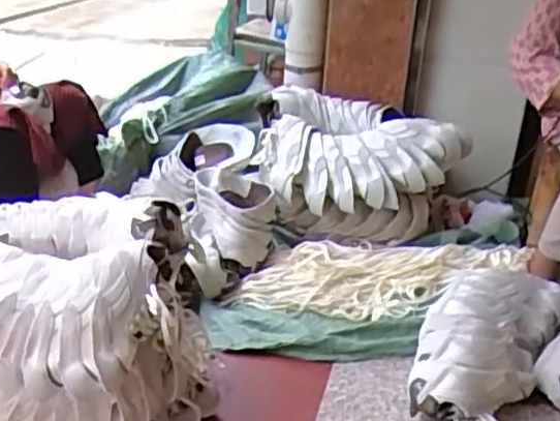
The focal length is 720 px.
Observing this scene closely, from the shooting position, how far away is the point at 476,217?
1703 millimetres

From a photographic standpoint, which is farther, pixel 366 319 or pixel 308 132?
pixel 308 132

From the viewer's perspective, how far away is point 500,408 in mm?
1225

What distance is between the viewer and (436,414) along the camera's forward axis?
3.829ft

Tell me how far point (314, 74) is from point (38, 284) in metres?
1.141

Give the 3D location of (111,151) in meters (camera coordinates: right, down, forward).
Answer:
(-0.474, -0.165, 1.996)

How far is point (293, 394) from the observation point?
1.274 metres

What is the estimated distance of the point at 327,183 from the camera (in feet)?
5.220

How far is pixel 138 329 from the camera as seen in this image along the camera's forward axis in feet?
3.310

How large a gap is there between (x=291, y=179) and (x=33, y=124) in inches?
23.23

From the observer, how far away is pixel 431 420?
119.8cm

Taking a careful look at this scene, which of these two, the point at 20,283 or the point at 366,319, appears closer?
the point at 20,283

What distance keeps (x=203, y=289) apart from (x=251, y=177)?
1.172ft

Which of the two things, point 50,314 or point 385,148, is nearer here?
point 50,314

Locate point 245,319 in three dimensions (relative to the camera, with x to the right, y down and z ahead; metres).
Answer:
(-0.071, 0.222, 1.458)

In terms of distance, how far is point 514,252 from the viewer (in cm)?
147.4

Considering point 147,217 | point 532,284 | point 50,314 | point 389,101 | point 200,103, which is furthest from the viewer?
point 200,103

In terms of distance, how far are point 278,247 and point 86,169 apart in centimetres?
56.4

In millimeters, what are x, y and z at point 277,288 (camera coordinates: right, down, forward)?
(-6, 167, 1536)

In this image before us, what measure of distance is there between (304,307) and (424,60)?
0.671 meters

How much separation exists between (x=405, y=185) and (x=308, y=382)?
508mm

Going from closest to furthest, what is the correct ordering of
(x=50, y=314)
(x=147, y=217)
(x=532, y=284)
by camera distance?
(x=50, y=314) < (x=147, y=217) < (x=532, y=284)

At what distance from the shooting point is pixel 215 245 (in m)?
1.591
